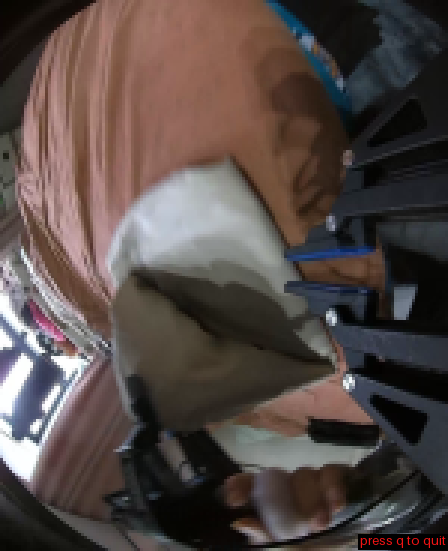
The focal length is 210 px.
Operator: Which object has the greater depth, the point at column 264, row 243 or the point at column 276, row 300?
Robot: point at column 276, row 300
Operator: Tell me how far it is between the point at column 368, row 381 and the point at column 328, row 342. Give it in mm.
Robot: 188
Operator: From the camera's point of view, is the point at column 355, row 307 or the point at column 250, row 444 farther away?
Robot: point at column 250, row 444
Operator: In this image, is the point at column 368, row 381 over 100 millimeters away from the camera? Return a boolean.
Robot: false
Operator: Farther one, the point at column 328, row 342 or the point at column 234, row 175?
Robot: point at column 328, row 342
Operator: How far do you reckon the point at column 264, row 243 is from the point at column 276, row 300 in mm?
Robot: 67
